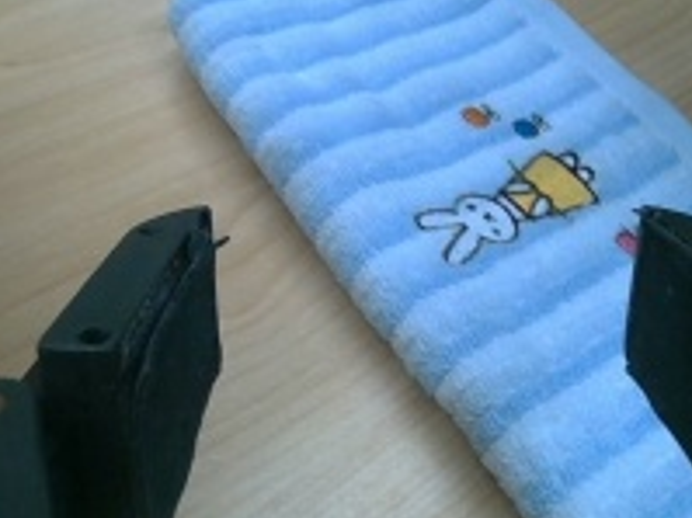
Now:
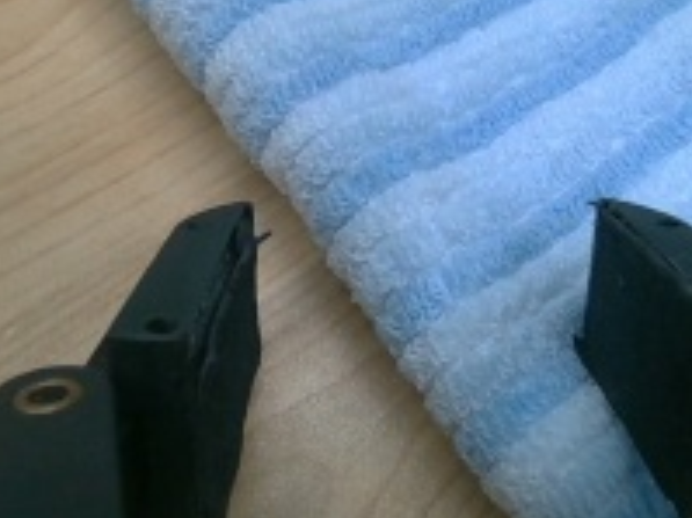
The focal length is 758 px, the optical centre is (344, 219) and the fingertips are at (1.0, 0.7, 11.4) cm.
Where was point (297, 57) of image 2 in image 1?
[457, 326]
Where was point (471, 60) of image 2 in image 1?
[565, 325]
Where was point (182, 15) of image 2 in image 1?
[378, 293]
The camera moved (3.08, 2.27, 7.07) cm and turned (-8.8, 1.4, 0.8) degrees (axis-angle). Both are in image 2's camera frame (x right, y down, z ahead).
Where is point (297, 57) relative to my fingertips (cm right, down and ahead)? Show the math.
Same point in image 1: (457, 326)
Lens distortion: small
Corrected for the turn = (457, 326) rotated by (8.8, -1.4, -0.8) degrees = (438, 207)
Disparity in y = 207 - 57 = 150 px
Pixels from centre = 207 - 219 = -12 px
Depth = (focal length * move down - pixels from centre * move ahead) / disparity = (758 * 2.27 - (-12) * 7.07) / 150 = (1720.66 - (-84.84)) / 150 = 1805.5 / 150 = 12.0 cm
Right of the camera = (x - centre x) * depth / focal length = (297 - 344) * 12.0 / 758 = -0.7 cm
Down from the camera = (y - centre y) * depth / focal length = (57 - 219) * 12.0 / 758 = -2.6 cm
Offset = (right, down, depth) - fingertips = (-0.7, -2.6, 12.0) - (1.0, 0.7, 11.4) = (-1.7, -3.3, 0.6) cm
Would the fingertips close on that exact spot? no
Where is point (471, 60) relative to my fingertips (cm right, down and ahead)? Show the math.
Same point in image 1: (565, 325)
Lens distortion: small
Corrected for the turn = (565, 325) rotated by (8.8, -1.4, -0.8) degrees = (544, 205)
Disparity in y = 205 - 60 = 145 px
Pixels from centre = 205 - 219 = -14 px
Depth = (focal length * move down - pixels from centre * move ahead) / disparity = (758 * 2.27 - (-14) * 7.07) / 145 = (1720.66 - (-98.98)) / 145 = 1819.64 / 145 = 12.5 cm
Right of the camera = (x - centre x) * depth / focal length = (471 - 344) * 12.5 / 758 = 2.1 cm
Down from the camera = (y - centre y) * depth / focal length = (60 - 219) * 12.5 / 758 = -2.6 cm
Offset = (right, down, depth) - fingertips = (2.1, -2.6, 12.5) - (1.0, 0.7, 11.4) = (1.1, -3.3, 1.1) cm
Would the fingertips close on that exact spot? no
